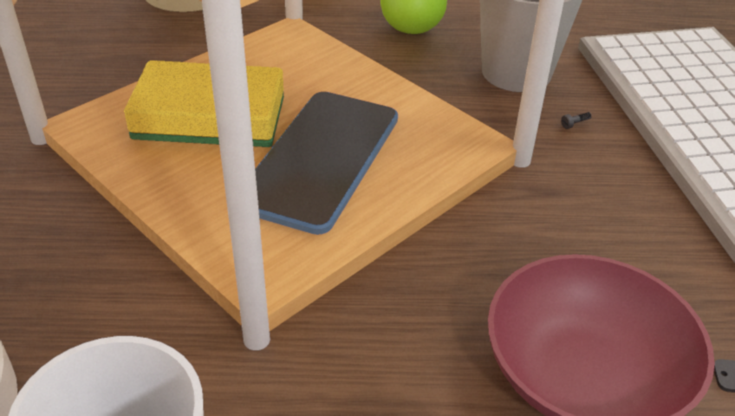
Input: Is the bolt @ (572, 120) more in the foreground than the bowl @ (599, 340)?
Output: no
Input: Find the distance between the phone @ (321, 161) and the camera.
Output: roughly 558 mm
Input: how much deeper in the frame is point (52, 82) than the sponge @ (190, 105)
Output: roughly 89 mm
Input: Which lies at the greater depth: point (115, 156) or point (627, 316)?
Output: point (115, 156)
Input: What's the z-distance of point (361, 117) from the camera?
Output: roughly 598 mm
